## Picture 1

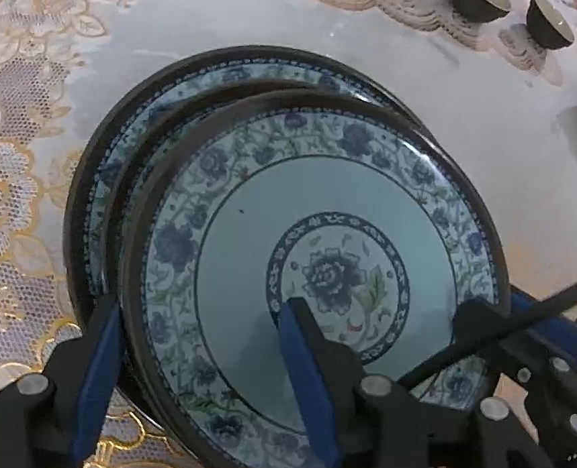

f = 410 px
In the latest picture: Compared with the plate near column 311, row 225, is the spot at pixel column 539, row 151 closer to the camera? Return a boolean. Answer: false
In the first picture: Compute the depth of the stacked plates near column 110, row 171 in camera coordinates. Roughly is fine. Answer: 0.14m, roughly.
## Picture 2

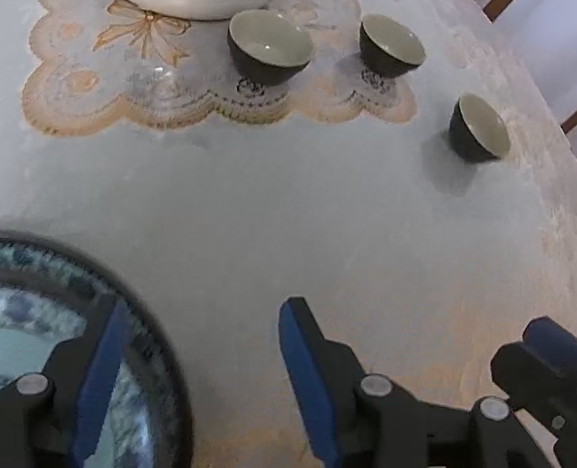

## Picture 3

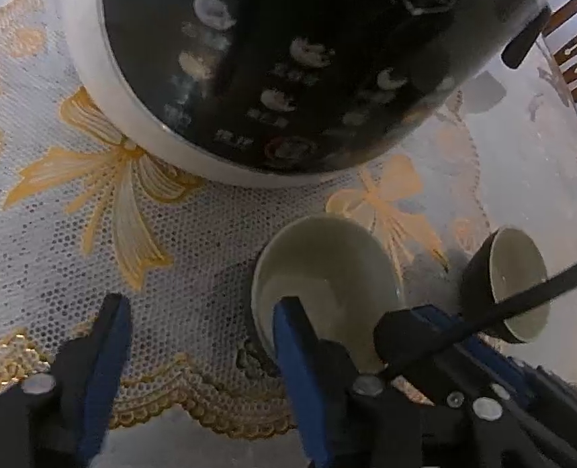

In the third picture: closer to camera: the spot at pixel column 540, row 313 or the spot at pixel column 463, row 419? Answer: That's the spot at pixel column 463, row 419.
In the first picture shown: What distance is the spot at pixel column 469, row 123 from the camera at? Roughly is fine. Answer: About 0.24m from the camera.
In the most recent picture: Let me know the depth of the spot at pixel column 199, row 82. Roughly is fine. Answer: Maybe 0.09m.
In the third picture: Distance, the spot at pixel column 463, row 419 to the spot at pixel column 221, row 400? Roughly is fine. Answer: Close to 0.09m.
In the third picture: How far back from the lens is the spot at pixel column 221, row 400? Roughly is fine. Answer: 0.14m or so.
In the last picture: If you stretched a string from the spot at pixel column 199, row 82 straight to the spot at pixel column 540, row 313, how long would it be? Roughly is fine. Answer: My estimate is 0.20m.
